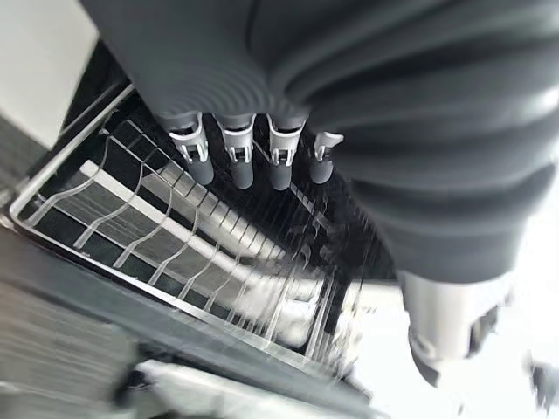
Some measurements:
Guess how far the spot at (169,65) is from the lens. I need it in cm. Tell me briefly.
Around 7.0 centimeters.
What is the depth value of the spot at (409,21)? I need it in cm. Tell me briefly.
Roughly 4.5 centimeters from the viewpoint.
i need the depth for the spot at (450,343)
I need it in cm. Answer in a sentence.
The camera is 10.1 centimeters from the spot at (450,343).
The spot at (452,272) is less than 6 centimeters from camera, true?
Nope
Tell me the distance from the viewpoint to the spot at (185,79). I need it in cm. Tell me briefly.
Close to 7.7 centimeters.
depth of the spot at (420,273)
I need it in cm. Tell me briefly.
About 8.0 centimeters.
